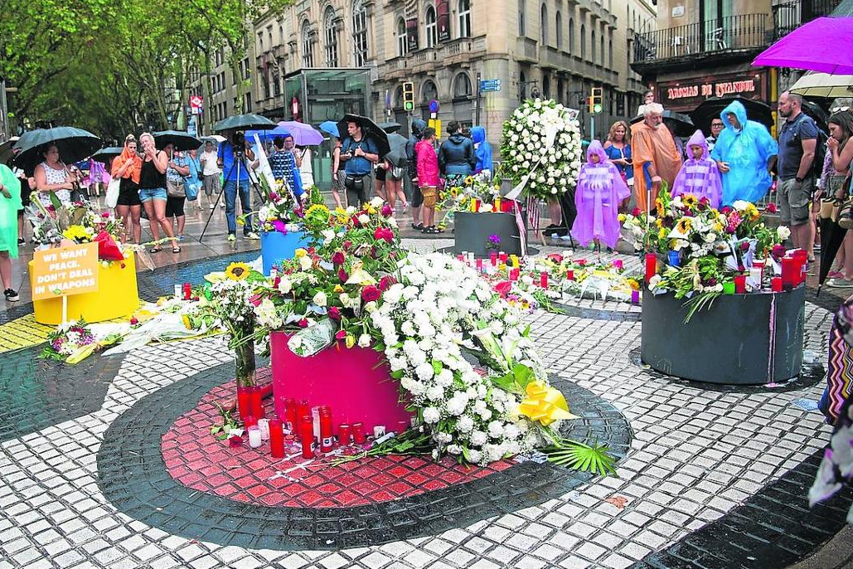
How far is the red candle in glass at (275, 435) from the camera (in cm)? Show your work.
Edge pixels: (275, 417), (278, 458)
Actual span ≈ 21.9 cm
Span in the image = √((278 − 275)² + (458 − 417)²) = 41 px
Focal length ≈ 730 px
Distance from the camera = focal length × actual span / span in the image = 730 × 21.9 / 41 = 389.9 cm
